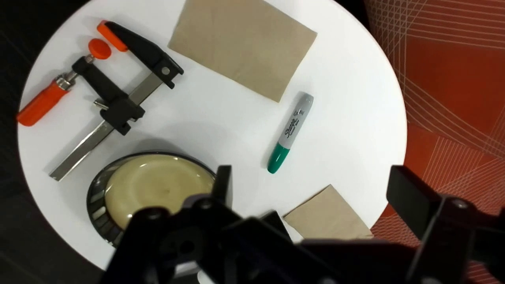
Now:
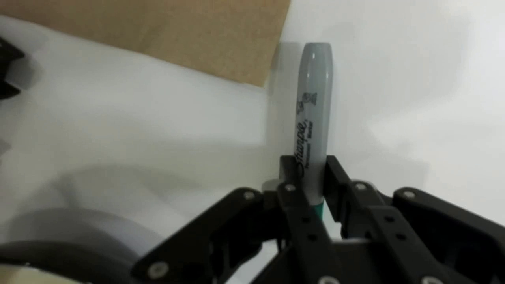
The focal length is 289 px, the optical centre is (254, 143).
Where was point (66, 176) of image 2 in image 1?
[178, 124]
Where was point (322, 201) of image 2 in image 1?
[290, 148]
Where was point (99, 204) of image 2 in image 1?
[189, 139]
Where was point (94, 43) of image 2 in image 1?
[214, 72]
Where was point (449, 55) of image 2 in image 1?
[342, 102]
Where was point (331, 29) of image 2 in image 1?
[304, 86]
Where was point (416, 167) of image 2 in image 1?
[325, 141]
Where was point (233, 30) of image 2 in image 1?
[269, 79]
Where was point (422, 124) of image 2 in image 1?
[329, 125]
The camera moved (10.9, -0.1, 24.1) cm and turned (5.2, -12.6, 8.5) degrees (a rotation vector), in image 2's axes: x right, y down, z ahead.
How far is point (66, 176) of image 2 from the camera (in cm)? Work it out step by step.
Match in image 1: (178, 124)
Lens distortion: small
Without the rotation = (178, 124) rotated by (-5.2, 12.6, -8.5) degrees = (243, 157)
Disparity in x = 243 - 66 = 177 px
Pixels from centre = 243 - 254 = -11 px
Depth = (focal length * move right - pixels from centre * move ahead) / disparity = (289 * 10.9 - (-11) * 24.1) / 177 = (3150.1 - (-265.1)) / 177 = 3415.2 / 177 = 19.3 cm
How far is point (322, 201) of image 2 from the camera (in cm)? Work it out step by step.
Match in image 1: (290, 148)
Lens distortion: small
Without the rotation = (290, 148) rotated by (-5.2, 12.6, -8.5) degrees = (360, 165)
Disparity in x = 360 - 322 = 38 px
Pixels from centre = 360 - 254 = 106 px
Depth = (focal length * move right - pixels from centre * move ahead) / disparity = (289 * 10.9 - 106 * 24.1) / 38 = (3150.1 - 2554.6) / 38 = 595.5 / 38 = 15.7 cm
